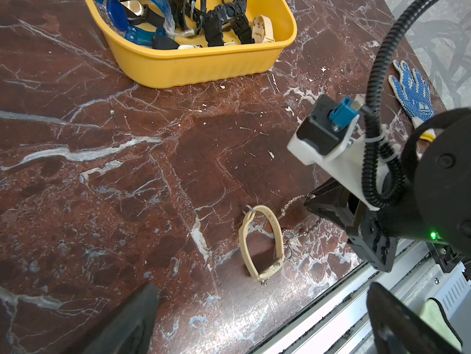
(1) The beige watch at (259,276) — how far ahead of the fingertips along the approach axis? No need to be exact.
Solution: 8 centimeters.
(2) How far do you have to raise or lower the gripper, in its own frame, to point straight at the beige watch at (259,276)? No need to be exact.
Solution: Down 9 centimeters.
